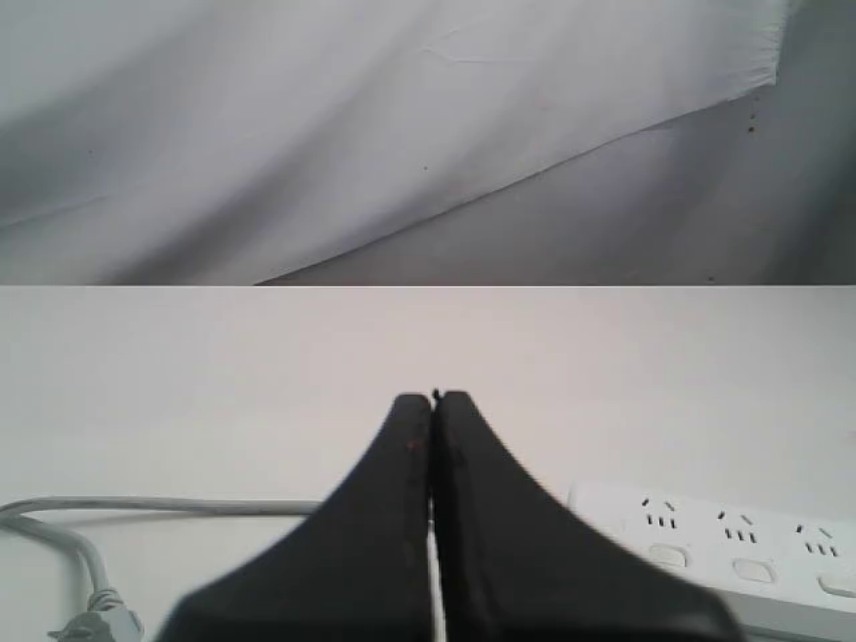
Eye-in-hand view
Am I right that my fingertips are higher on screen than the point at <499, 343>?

no

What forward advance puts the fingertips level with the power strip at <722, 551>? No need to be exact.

179 mm

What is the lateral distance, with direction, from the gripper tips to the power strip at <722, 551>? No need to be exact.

right by 155 mm

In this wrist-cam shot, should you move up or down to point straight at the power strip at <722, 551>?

down

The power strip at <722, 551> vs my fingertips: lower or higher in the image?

lower

